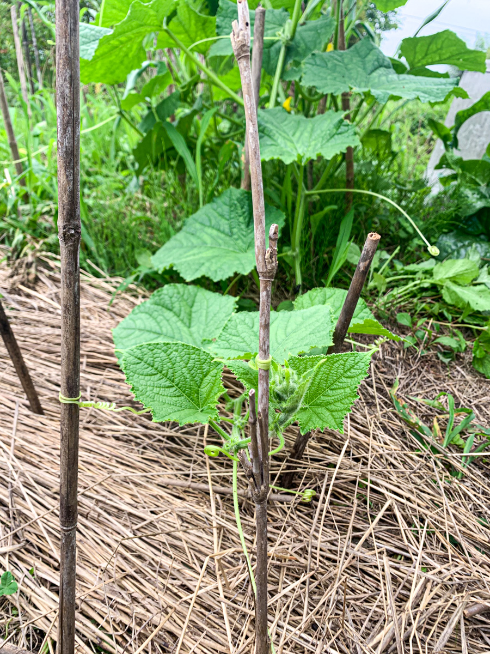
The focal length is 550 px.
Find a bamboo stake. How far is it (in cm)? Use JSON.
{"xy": [336, 344], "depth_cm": 74.4}
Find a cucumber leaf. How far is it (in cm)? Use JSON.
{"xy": [369, 75], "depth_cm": 108.1}
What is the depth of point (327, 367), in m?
0.665
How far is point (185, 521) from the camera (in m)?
0.774
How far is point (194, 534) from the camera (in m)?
0.758
